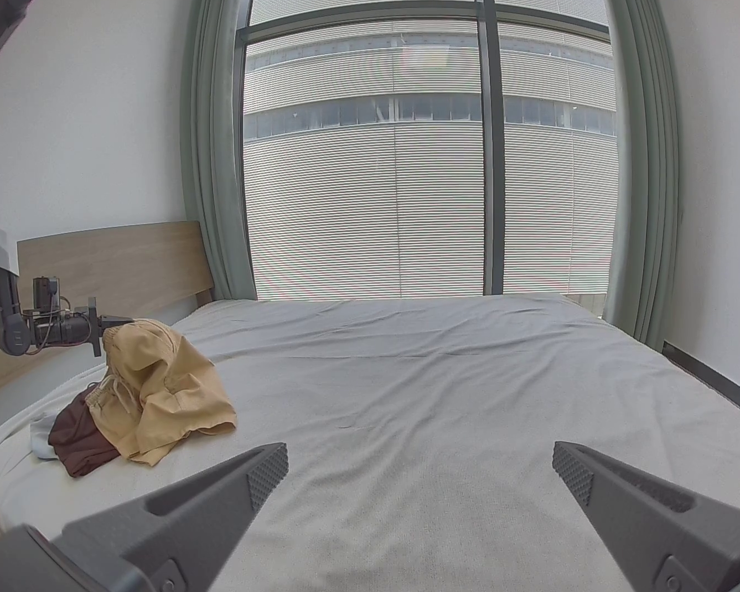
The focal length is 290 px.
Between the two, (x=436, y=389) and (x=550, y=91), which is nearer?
(x=436, y=389)

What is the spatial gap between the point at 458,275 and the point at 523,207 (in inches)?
20.51

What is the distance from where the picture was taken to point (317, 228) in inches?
63.22

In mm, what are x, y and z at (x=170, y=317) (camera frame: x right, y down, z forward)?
(-1013, 103, 1318)

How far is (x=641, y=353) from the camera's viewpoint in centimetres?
62.5

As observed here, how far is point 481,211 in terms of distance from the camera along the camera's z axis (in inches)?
57.87

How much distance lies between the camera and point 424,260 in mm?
1574

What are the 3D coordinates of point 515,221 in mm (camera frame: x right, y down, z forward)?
(747, -399, 1340)

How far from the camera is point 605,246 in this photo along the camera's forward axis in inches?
49.80

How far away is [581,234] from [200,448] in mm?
1807

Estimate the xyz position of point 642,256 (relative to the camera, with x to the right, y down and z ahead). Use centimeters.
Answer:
(145.4, -22.8, 110.5)

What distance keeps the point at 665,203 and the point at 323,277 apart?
2005 millimetres

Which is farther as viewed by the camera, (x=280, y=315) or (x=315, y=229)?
(x=315, y=229)

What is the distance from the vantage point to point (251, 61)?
1433mm

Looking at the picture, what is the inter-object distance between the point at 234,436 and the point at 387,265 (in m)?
1.223

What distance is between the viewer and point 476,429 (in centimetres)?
48.3

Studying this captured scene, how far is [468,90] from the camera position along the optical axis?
4.320 feet

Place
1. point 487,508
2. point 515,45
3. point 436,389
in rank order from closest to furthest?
point 487,508 → point 436,389 → point 515,45

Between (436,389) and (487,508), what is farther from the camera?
(436,389)

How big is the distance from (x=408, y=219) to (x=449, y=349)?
914 millimetres

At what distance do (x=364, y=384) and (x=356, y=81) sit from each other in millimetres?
1574

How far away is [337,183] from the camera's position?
153.6cm

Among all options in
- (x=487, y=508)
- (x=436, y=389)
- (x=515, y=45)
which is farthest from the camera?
(x=515, y=45)
